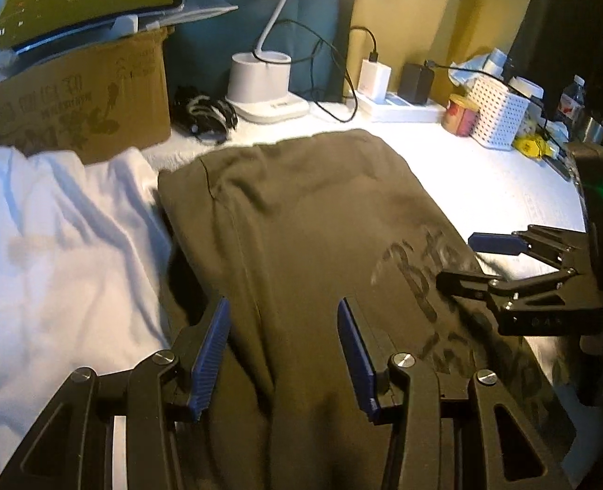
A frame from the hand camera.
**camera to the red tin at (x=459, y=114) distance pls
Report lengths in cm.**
39 cm

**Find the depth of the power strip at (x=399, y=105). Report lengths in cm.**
38 cm

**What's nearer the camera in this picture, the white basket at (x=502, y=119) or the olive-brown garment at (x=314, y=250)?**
the olive-brown garment

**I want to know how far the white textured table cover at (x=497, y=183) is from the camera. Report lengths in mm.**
329 mm

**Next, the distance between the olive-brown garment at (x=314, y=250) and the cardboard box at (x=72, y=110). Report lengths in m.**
0.23 m

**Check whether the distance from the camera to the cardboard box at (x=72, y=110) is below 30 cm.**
yes

